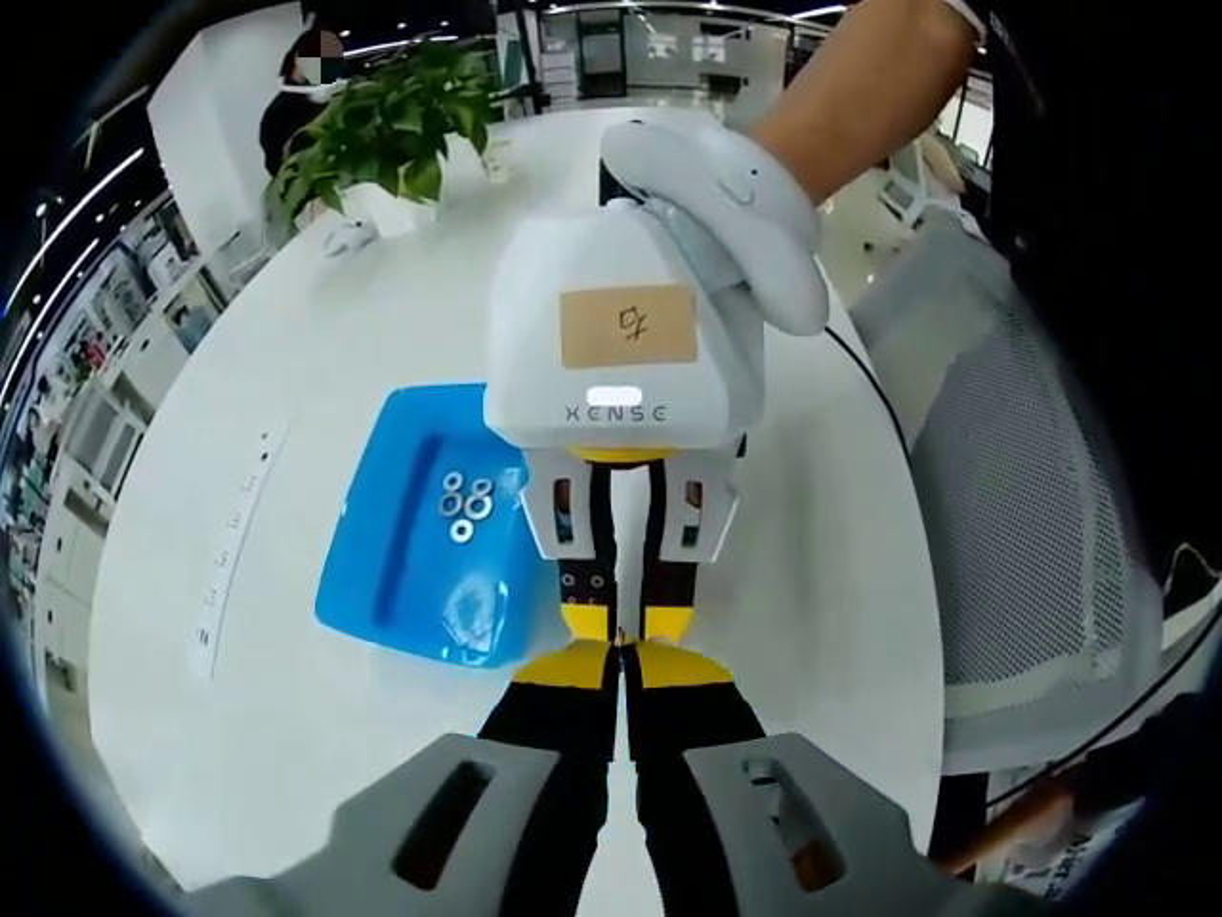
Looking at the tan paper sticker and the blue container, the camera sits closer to the tan paper sticker.
